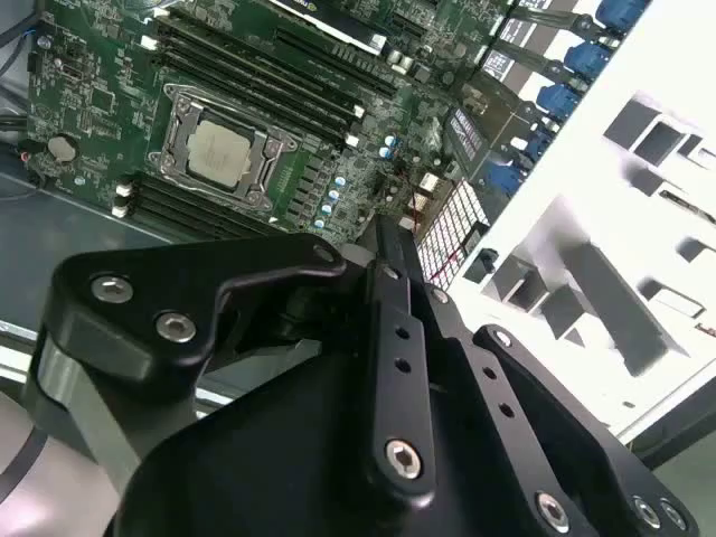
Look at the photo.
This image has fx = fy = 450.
Please identify which of the surface at [229, 330] and the surface at [524, 192] is nearest the camera.
Answer:
the surface at [229, 330]
I need to know which is nearer the camera, the surface at [270, 133] or the surface at [140, 332].
Answer:
the surface at [140, 332]
Distance from camera: which is greater, the surface at [677, 345] or the surface at [129, 348]?
Answer:
the surface at [677, 345]
What is the depth value of the surface at [490, 49]?
Answer:
~0.293 m
